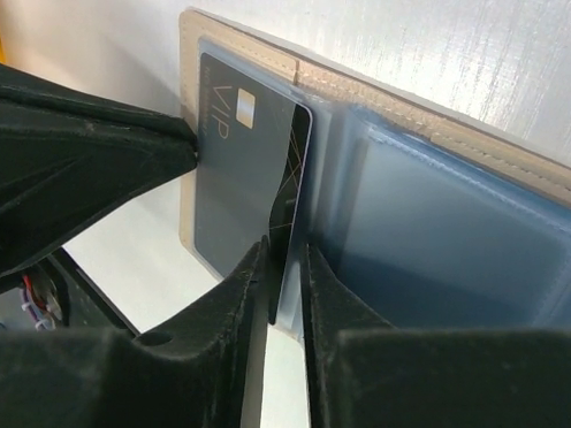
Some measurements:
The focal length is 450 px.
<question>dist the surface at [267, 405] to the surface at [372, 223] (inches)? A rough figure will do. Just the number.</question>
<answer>5</answer>
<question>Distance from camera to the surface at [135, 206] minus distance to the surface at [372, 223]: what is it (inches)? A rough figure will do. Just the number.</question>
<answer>5</answer>
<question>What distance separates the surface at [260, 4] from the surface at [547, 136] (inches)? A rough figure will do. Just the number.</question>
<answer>3</answer>
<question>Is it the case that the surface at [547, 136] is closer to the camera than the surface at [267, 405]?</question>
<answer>Yes.</answer>
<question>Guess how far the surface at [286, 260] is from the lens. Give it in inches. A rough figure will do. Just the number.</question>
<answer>6</answer>
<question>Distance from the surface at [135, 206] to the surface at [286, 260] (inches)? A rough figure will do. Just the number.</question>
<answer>5</answer>
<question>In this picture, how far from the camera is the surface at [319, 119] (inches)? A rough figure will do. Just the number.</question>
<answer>5</answer>
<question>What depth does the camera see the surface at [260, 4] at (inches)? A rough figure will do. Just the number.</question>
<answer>5</answer>
